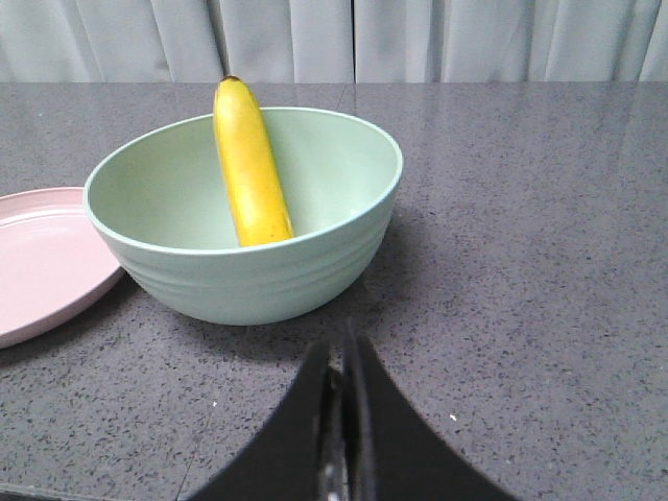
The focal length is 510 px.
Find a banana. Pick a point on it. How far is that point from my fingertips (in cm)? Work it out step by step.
Where the fingertips would meet: at (343, 379), depth: about 11.7 cm
Banana: at (258, 206), depth: about 35.5 cm
Forward = object depth - fingertip depth = 35.5 - 11.7 = 23.8 cm
Right of the fingertips: about -5.3 cm
Down from the fingertips: about -5.4 cm
Straight-line distance = sqrt(forward^2 + right^2 + down^2) = sqrt(23.8^2 + (-5.3)^2 + (-5.4)^2) = 25.0 cm
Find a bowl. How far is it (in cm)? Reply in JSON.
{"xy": [157, 206], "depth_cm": 38.1}
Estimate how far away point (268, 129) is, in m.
0.413
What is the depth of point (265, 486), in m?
0.064
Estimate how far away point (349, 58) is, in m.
0.743
